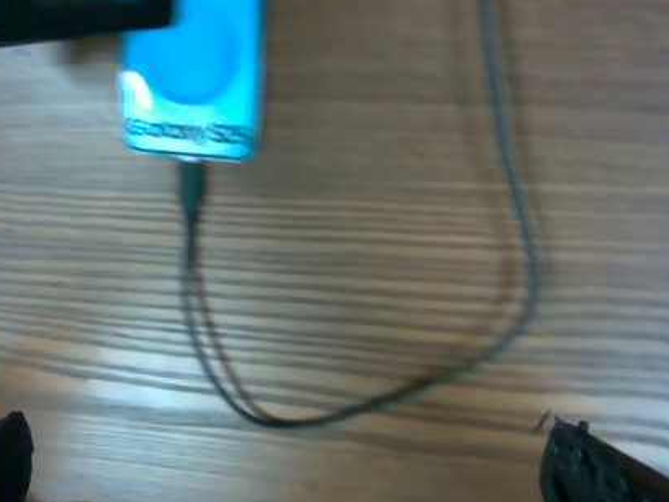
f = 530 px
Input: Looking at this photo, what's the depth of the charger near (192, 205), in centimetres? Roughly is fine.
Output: 28
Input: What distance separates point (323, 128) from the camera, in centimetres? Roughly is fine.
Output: 26
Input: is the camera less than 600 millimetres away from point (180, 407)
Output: Yes
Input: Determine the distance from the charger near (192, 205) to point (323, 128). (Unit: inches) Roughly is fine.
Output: 3
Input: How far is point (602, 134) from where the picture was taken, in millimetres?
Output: 245
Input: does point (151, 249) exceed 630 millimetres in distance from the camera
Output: No
